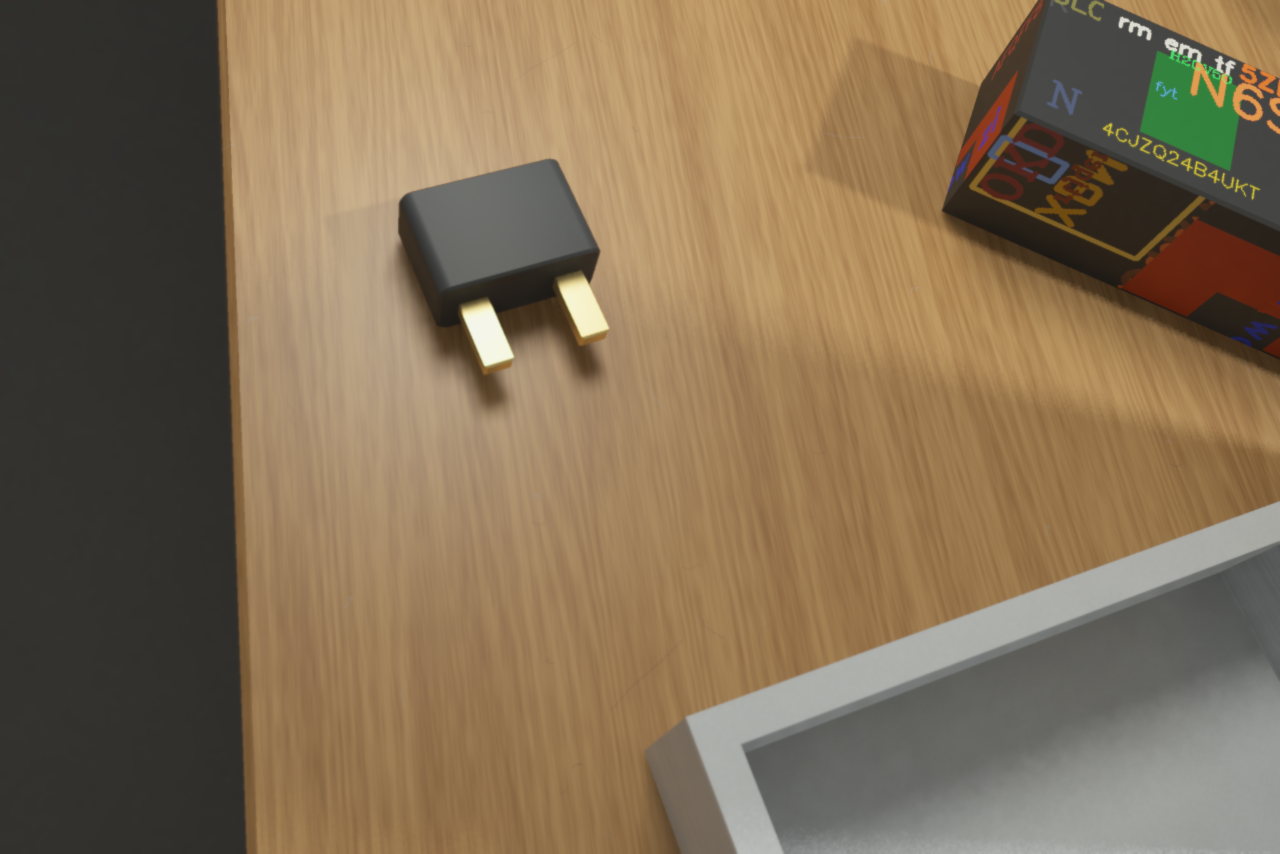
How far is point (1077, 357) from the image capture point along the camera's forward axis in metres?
0.288

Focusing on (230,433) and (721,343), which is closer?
(721,343)

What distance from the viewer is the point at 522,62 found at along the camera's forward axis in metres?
0.292

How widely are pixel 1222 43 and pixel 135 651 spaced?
790 mm

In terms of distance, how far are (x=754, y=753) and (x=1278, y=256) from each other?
16.7cm

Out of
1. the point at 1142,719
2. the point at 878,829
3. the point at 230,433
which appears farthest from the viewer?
the point at 230,433

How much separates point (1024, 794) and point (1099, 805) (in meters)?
0.016

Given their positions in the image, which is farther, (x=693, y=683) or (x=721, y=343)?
(x=721, y=343)

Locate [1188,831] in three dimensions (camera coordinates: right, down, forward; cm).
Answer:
(11.2, 8.3, 24.1)

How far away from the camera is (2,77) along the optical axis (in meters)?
1.027

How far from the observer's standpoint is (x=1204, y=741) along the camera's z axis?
250mm

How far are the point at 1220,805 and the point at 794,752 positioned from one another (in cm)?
9.2

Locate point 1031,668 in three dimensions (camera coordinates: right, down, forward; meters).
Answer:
(0.082, 0.051, 0.249)

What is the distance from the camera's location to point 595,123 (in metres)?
0.288

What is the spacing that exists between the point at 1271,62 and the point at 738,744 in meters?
0.277

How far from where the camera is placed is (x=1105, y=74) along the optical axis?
0.273 m

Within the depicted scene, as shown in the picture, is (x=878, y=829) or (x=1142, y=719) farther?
(x=1142, y=719)

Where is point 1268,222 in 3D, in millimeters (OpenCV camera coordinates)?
(141, -46, 265)

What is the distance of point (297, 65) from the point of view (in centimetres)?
27.8

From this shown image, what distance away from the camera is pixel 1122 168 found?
0.266m

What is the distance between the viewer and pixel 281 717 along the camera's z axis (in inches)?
8.58

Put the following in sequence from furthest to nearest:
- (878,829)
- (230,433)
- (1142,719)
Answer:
(230,433), (1142,719), (878,829)

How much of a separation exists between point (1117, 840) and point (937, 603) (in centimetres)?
5.8
